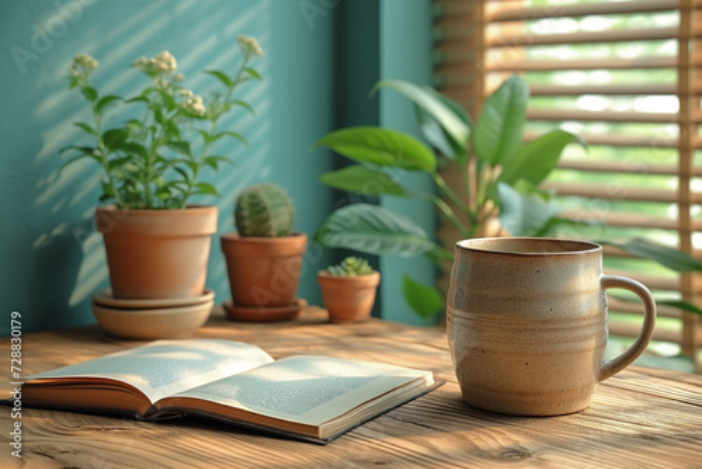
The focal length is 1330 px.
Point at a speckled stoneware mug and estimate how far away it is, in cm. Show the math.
Location: (534, 323)
Edges: (447, 299), (640, 353)
Span in pixels = √((640 - 447)² + (353 - 299)²) = 200 px
Actual span ≈ 13.7 cm
Depth = focal length · actual span / span in pixels = 1330 · 13.7 / 200 = 91.1 cm
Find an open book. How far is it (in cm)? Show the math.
Location: (230, 386)
Edges: (25, 381), (430, 389)
Span in pixels = √((430 - 25)² + (389 - 381)²) = 405 px
Actual span ≈ 28.9 cm
Depth = focal length · actual span / span in pixels = 1330 · 28.9 / 405 = 94.9 cm
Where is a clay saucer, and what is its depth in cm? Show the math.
Location: (149, 302)
Edges: (93, 301), (214, 298)
Span in pixels = √((214 - 93)² + (301 - 298)²) = 121 px
Actual span ≈ 10.8 cm
Depth = focal length · actual span / span in pixels = 1330 · 10.8 / 121 = 118.7 cm
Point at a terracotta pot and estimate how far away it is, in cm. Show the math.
Location: (157, 250)
Edges: (106, 250), (208, 250)
Span in pixels = 208 - 106 = 102 px
Actual span ≈ 9.1 cm
Depth = focal length · actual span / span in pixels = 1330 · 9.1 / 102 = 118.7 cm
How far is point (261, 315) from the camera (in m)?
1.26
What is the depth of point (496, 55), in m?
1.55
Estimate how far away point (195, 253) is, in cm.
119.6
